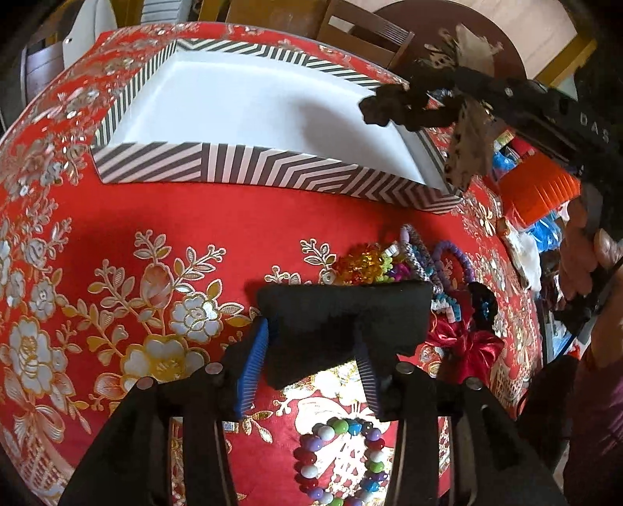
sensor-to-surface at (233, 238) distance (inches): 5.6
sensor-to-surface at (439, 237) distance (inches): 9.0
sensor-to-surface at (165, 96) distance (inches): 6.4
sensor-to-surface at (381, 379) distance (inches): 2.9
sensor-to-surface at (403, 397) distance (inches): 2.5
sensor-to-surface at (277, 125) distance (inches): 7.8
